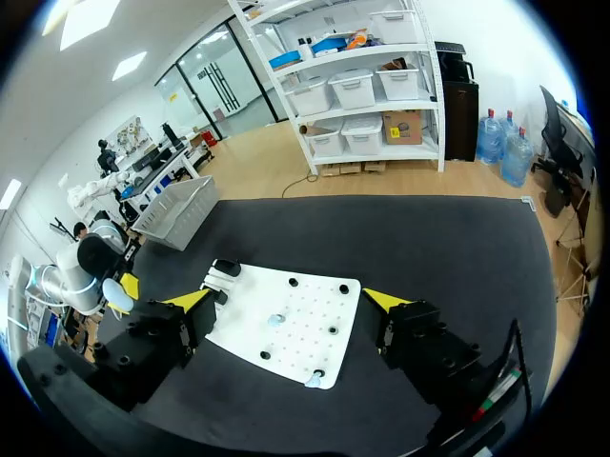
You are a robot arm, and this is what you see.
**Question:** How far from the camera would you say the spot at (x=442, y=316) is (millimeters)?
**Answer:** 184 mm

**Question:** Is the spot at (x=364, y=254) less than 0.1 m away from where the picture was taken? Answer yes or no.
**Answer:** no

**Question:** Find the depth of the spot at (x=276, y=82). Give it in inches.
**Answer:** 48 in

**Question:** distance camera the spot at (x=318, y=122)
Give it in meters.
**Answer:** 1.62 m

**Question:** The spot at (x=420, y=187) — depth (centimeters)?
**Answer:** 128 cm

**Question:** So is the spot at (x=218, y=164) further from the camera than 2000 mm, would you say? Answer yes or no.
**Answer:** yes

